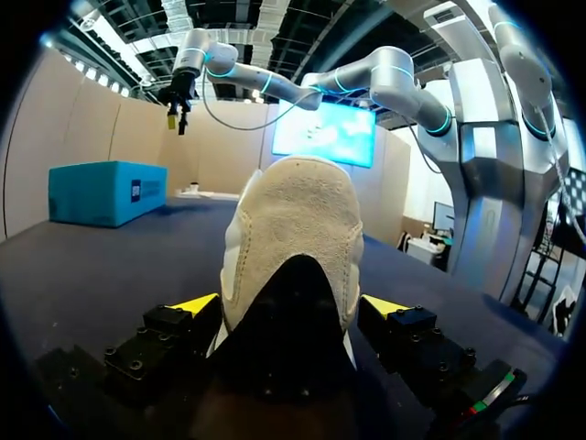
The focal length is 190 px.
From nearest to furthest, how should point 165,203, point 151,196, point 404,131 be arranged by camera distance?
point 151,196 < point 165,203 < point 404,131

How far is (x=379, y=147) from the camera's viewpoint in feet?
7.537

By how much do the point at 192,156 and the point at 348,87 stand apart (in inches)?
86.34

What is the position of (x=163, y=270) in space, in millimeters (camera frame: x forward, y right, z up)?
(190, -152, -55)

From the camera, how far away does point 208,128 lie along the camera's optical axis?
6.819 ft

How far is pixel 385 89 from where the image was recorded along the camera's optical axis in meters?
0.346

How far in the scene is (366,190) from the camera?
2361 millimetres

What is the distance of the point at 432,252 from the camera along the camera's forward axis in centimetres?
168.0

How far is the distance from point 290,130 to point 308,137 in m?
0.200

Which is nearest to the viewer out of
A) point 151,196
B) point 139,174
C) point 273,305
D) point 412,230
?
point 273,305

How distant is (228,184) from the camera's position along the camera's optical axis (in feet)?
7.293

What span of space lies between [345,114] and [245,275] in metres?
2.137

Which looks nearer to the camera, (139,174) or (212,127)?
(139,174)

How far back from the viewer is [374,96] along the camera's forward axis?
38.7cm

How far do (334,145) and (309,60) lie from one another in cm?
408.8

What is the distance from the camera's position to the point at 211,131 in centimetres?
208.9

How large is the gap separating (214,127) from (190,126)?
355mm

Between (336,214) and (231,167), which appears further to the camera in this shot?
(231,167)

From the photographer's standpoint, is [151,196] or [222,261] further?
[151,196]

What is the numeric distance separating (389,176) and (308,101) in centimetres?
230.8

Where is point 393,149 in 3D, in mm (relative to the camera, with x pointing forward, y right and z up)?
(2432, 1506, 1103)

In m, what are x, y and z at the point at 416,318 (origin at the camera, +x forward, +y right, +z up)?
(0.065, 0.055, -0.041)

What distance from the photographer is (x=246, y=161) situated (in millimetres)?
2201
